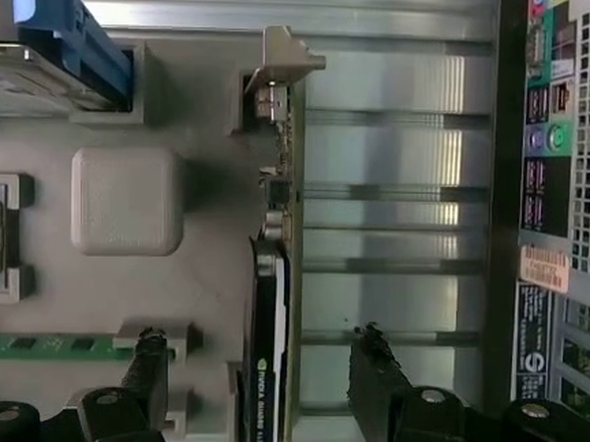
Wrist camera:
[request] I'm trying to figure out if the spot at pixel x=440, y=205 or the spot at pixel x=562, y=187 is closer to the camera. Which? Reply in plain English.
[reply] From the camera's viewpoint, the closer of the spot at pixel x=440, y=205 and the spot at pixel x=562, y=187 is the spot at pixel x=562, y=187.
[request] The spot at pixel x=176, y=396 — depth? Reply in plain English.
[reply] The spot at pixel x=176, y=396 sits 10.9 inches from the camera.
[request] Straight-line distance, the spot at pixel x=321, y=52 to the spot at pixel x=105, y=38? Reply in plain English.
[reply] Measured in 3D, the distance from the spot at pixel x=321, y=52 to the spot at pixel x=105, y=38 is 5.2 inches.
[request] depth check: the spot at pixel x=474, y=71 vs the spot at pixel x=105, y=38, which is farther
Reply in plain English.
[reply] Ranking the spot at pixel x=474, y=71 and the spot at pixel x=105, y=38 by depth, the farther comes out as the spot at pixel x=474, y=71.
